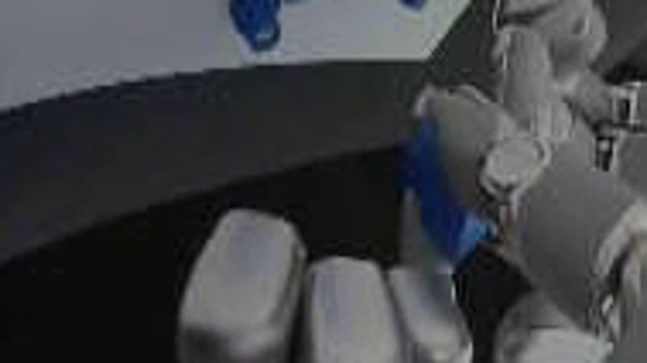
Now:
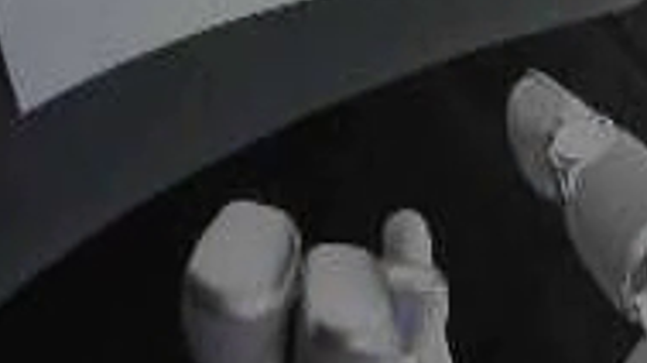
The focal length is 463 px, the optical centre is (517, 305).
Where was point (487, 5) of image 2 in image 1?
[337, 106]
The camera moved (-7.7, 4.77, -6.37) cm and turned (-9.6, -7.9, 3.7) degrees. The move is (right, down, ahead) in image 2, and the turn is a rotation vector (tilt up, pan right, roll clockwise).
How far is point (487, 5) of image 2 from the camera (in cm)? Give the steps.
Same point in image 1: (337, 106)
Lens distortion: too large to triangulate
Depth ~ 38.5 cm
